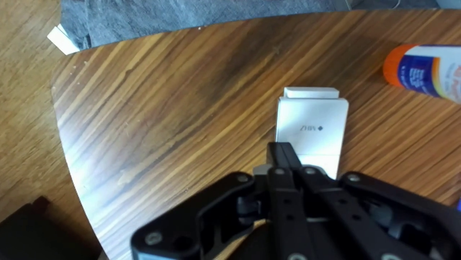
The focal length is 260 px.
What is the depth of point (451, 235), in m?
0.087
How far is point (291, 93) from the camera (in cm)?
16.7
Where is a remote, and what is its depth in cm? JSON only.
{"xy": [312, 121], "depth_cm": 16.7}
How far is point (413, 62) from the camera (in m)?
0.145
